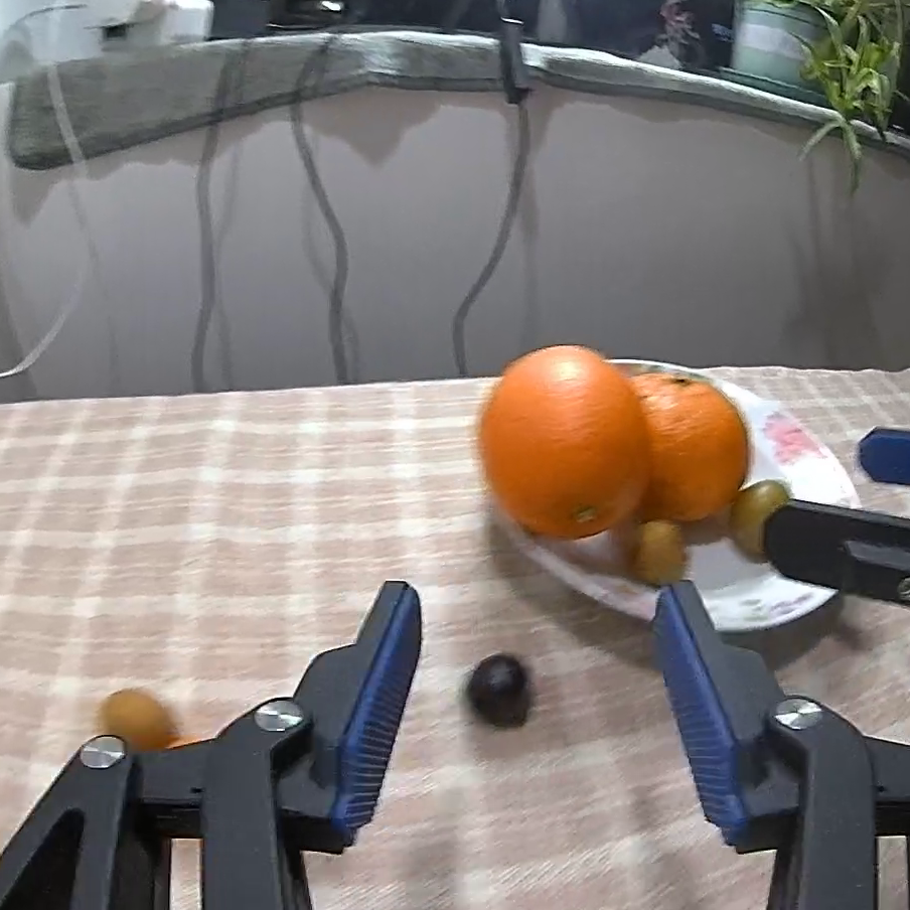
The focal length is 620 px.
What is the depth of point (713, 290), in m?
0.594
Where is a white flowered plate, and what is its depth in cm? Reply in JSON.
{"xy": [803, 464], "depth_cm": 29.8}
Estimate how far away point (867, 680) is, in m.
0.222
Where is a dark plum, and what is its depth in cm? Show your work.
Position in the image: (499, 688)
Opposite edges: (463, 691), (532, 691)
Size in pixels = 532 - 463 = 69 px
Physical size ≈ 2.2 cm
Depth = focal length * physical size / size in pixels = 620 * 2.2 / 69 = 19.8 cm
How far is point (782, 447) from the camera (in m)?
0.310
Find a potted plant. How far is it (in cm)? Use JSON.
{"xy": [793, 31], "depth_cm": 48.7}
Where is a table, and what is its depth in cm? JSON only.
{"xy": [147, 494], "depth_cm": 25.2}
